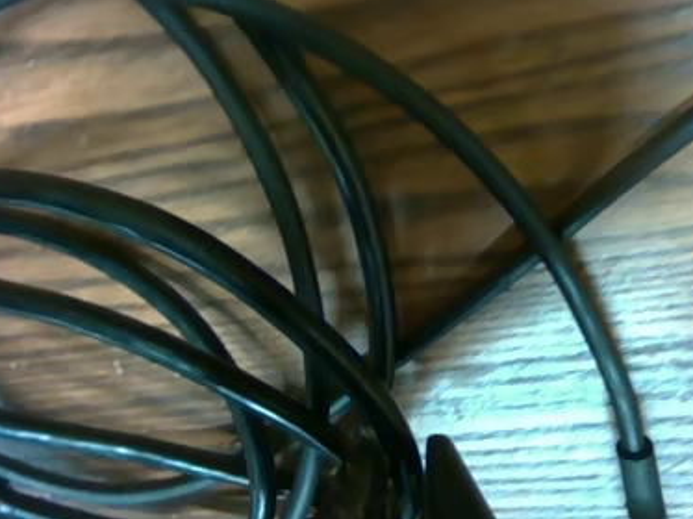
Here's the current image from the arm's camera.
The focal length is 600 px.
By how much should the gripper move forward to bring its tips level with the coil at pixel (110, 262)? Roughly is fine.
2cm
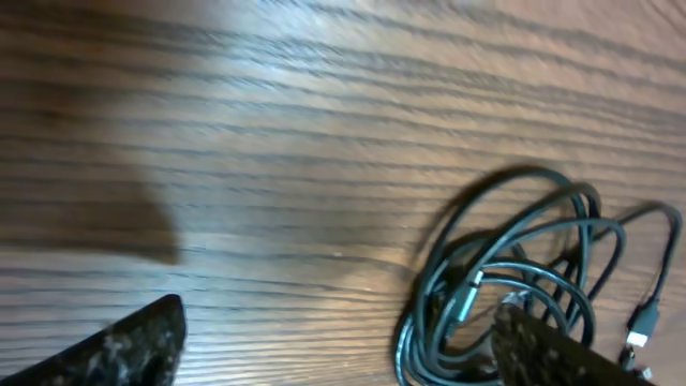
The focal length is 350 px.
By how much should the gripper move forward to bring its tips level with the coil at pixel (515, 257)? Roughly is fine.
6cm
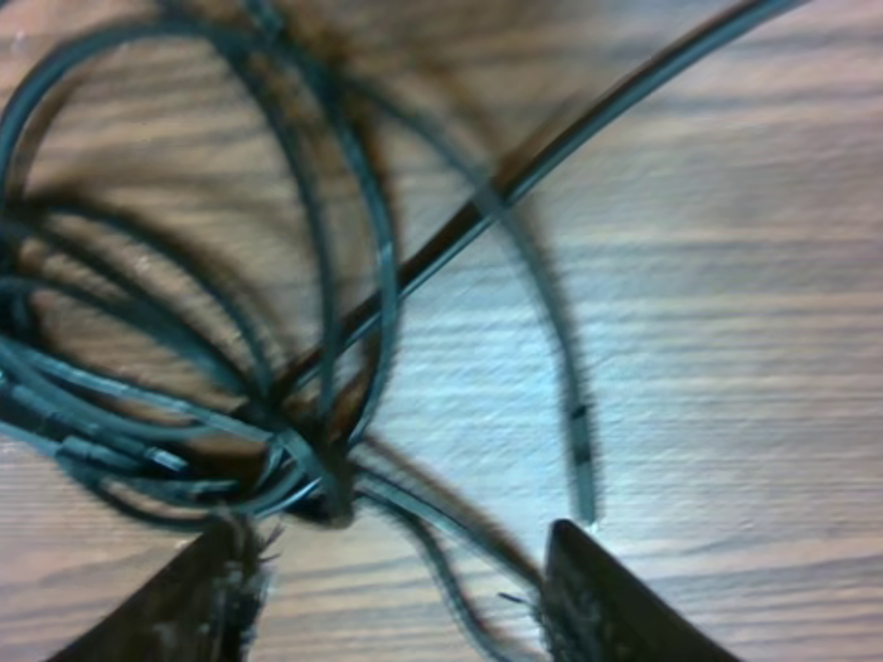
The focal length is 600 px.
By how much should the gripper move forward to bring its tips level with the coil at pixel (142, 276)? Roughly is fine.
6cm
